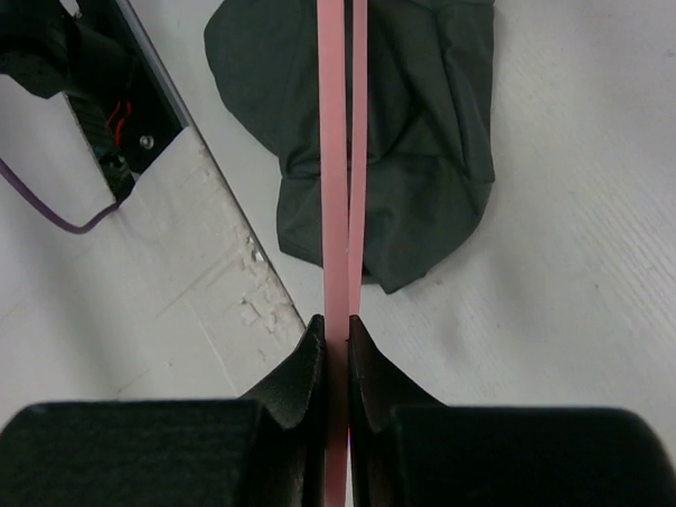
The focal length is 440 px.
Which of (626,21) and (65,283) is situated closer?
(626,21)

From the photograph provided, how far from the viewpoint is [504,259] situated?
0.301 m

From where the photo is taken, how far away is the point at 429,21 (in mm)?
304

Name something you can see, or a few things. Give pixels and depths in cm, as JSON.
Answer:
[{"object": "bars", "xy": [340, 153], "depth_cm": 12.1}, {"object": "shirt", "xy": [424, 132], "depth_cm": 30.6}]

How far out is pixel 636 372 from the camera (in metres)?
0.268

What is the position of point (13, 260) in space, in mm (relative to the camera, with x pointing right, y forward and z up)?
(-393, 533, -8)

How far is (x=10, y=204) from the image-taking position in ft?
1.757

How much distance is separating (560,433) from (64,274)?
56.3 centimetres

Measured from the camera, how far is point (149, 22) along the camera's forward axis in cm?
44.6

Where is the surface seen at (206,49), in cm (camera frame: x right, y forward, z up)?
(-11.5, 38.8, 17.9)

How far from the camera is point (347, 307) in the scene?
0.394 ft

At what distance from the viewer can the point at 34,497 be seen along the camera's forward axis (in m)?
0.030

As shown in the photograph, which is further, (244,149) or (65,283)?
(65,283)

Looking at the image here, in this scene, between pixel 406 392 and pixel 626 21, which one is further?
pixel 626 21

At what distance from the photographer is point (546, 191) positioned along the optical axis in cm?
29.0

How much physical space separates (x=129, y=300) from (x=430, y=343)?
0.309 m

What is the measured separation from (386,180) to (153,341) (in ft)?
0.930

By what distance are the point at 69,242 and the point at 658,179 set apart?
544 millimetres
